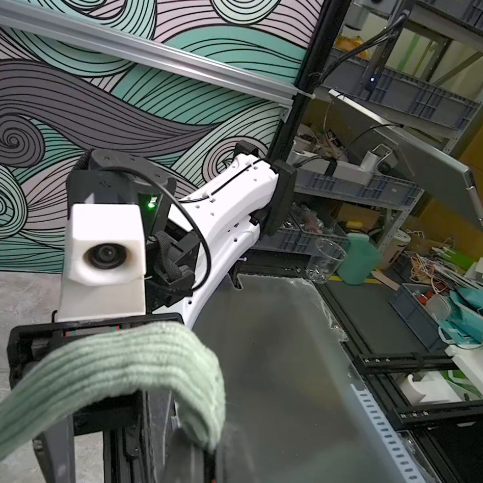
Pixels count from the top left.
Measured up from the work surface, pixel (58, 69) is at 347 millimetres.
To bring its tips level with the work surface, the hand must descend 409 millimetres.
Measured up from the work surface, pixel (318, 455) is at 0 millimetres.
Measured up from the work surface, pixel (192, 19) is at 464 millimetres.
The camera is 501 millimetres above the work surface.
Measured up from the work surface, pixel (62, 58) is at 364 millimetres.
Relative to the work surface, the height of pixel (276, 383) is 0 millimetres.
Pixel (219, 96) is 368 millimetres above the work surface.
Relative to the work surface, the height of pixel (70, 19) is 419 millimetres.
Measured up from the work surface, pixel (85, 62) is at 367 millimetres.
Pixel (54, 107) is 289 millimetres above the work surface.
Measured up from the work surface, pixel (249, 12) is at 499 millimetres.
